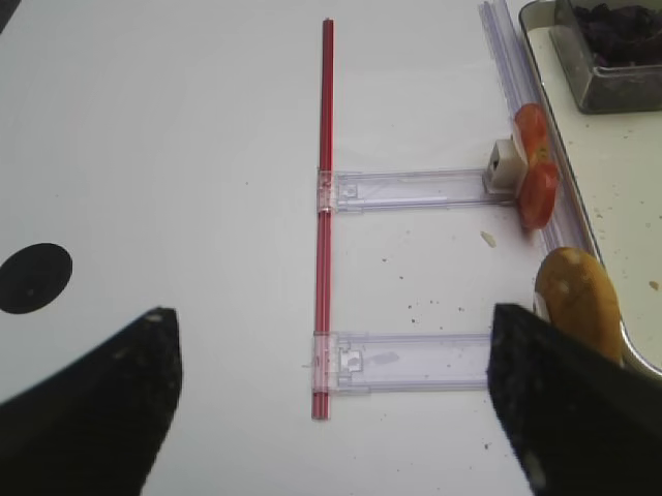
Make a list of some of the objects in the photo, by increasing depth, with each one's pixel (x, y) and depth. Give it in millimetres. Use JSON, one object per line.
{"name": "brown oval bread", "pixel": [580, 299], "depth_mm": 256}
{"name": "red rod", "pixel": [320, 400], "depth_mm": 321}
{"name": "clear plastic strip", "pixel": [352, 363], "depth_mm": 332}
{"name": "black round disc", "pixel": [33, 276], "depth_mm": 392}
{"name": "metal-rimmed tray", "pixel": [598, 155], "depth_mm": 408}
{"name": "clear plastic strip", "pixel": [339, 192], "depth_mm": 411}
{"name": "clear plastic container", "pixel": [596, 87], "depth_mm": 413}
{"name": "dark purple food", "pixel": [626, 36], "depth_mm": 431}
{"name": "clear plastic strip", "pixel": [519, 84], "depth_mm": 461}

